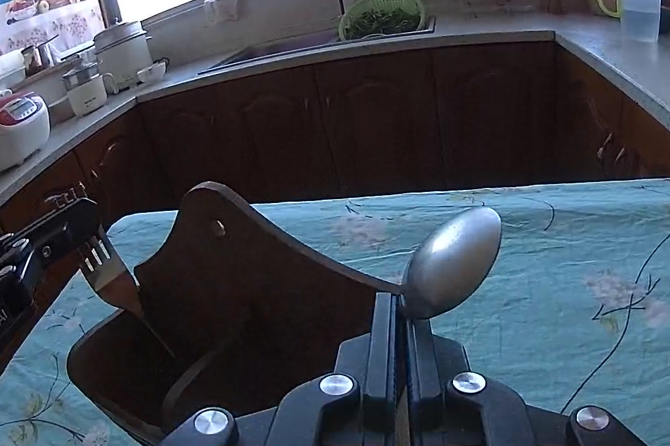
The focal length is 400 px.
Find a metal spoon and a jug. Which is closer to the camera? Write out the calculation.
Metal spoon: at (449, 266), depth ~ 10.6 cm
Jug: at (638, 0), depth ~ 77.4 cm
Compare the depths: 10.6 < 77.4
Closer: metal spoon
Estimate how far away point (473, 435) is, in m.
0.068
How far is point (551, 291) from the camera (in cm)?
29.9
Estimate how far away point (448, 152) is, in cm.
122.9
